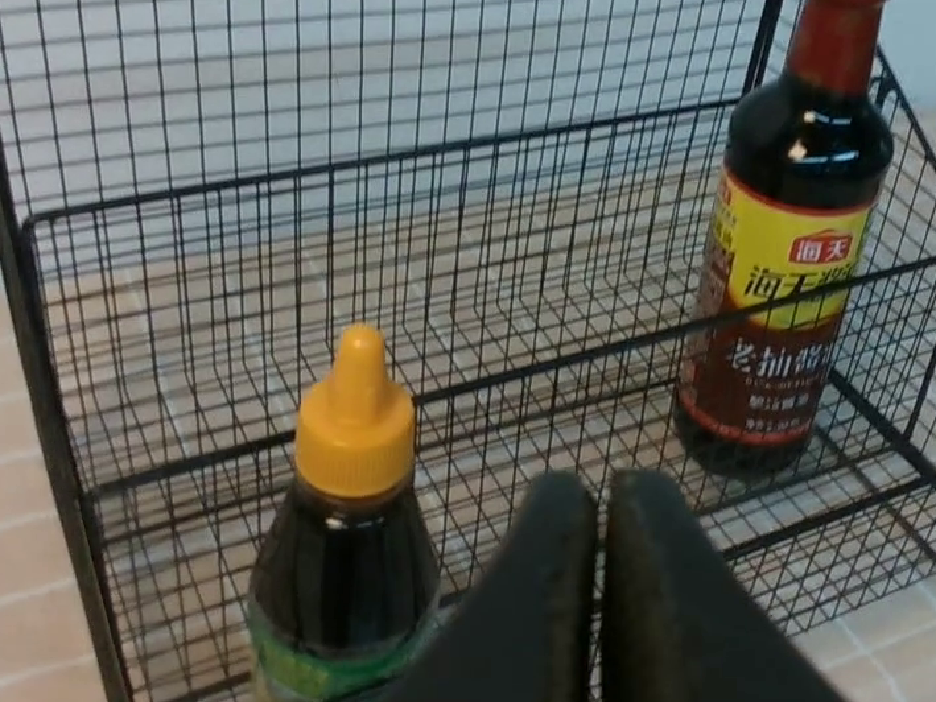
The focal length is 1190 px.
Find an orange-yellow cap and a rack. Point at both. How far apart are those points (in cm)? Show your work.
Orange-yellow cap: at (355, 425), depth ≈ 30.9 cm
Rack: at (326, 131), depth ≈ 64.3 cm
Offset across the image ≈ 13.7 cm
Depth offset = 64.3 − 30.9 = 33.4 cm
Distance = √(offset across the image² + depth offset²) = √(13.7² + 33.4²) = 36.1 cm
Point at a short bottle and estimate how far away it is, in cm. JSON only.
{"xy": [343, 579], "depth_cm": 32.9}
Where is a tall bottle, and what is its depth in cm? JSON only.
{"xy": [807, 157], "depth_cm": 42.4}
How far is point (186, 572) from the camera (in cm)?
49.6
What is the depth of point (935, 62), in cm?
87.0
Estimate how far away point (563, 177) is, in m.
0.78
